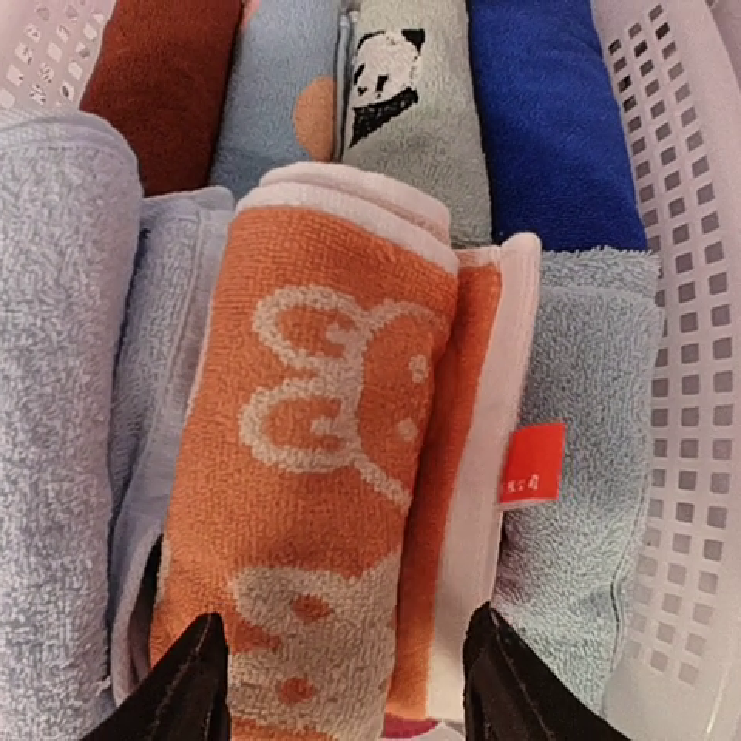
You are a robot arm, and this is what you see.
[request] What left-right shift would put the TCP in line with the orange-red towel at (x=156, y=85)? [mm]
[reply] 66 mm left.
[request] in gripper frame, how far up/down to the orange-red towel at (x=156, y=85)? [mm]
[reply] 109 mm up.
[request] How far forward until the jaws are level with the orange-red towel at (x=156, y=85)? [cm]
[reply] 12.7 cm.
